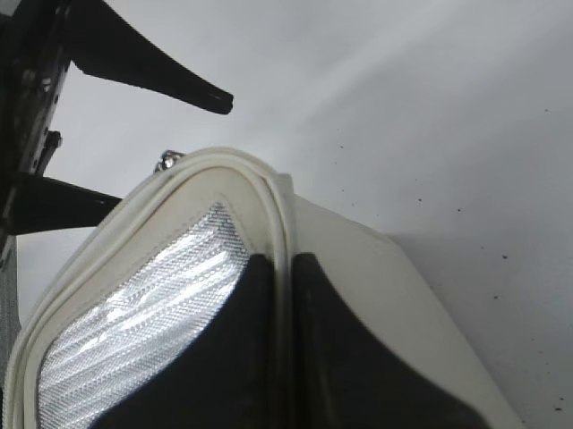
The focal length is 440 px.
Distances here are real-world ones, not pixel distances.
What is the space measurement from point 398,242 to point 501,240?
0.157 feet

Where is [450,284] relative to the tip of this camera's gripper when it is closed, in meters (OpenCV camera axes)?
(0.079, 0.016, 0.090)

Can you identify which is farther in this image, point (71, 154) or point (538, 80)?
point (71, 154)

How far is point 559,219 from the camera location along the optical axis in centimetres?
19.2

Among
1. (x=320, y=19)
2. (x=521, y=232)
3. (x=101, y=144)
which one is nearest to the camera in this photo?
(x=521, y=232)

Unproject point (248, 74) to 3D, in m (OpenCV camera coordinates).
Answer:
(-0.028, -0.086, 0.305)

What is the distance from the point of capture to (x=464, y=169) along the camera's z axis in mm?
217

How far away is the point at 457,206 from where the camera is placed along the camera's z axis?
21.5 centimetres

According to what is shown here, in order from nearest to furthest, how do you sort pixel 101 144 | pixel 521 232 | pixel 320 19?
pixel 521 232
pixel 320 19
pixel 101 144

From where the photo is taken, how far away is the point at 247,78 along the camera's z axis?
305 millimetres

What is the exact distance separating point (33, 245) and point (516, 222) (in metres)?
0.410

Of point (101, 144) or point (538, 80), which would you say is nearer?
point (538, 80)

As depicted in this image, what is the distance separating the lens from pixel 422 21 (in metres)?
0.242

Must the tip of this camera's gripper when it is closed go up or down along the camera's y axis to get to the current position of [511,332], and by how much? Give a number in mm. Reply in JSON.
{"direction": "down", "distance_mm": 34}

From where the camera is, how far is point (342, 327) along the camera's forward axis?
82 millimetres

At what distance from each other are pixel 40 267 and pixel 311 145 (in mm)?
295

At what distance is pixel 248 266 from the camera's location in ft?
0.357

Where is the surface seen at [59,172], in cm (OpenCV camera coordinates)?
(-21.4, -2.4, 41.5)

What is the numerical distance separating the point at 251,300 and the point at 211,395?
0.030 m

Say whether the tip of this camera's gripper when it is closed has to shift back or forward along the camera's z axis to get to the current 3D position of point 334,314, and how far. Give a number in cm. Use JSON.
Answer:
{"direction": "back", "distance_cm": 3.5}

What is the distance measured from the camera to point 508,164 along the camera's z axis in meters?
0.207

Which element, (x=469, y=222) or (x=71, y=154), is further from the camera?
(x=71, y=154)

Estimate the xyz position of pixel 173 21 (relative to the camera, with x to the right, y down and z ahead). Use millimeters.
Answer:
(-94, -145, 360)

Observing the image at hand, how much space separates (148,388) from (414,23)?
0.236 m

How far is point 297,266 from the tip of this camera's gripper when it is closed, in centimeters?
1.8

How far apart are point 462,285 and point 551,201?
0.054 m

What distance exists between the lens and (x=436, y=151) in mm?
225
